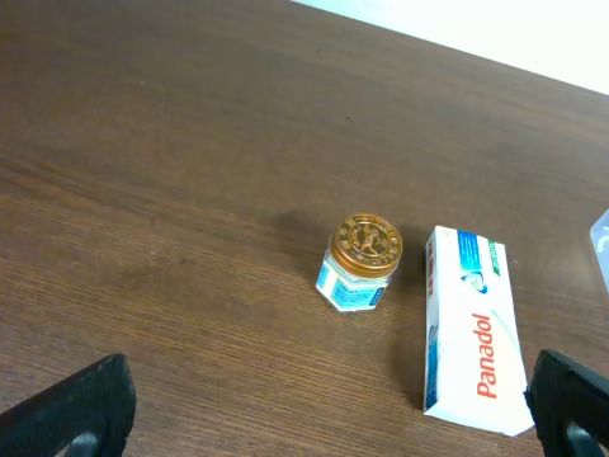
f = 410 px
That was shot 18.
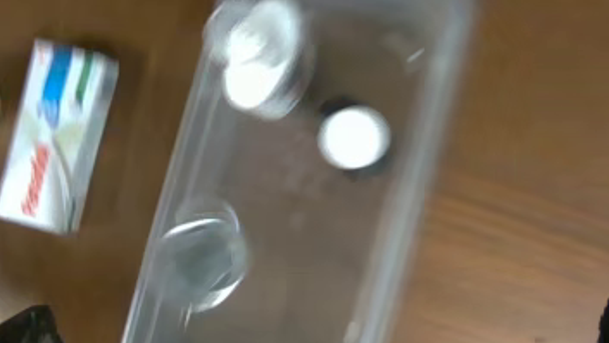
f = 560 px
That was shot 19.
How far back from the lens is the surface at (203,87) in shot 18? Its depth is about 387 mm.
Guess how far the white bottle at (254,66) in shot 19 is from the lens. Depth: 289 mm.
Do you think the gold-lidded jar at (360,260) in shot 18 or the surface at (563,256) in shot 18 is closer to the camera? The gold-lidded jar at (360,260) in shot 18, by the look of it.
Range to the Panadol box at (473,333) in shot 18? Approximately 222 mm.
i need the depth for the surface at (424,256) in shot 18 It's about 291 mm away.
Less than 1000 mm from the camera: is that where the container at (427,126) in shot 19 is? Yes.
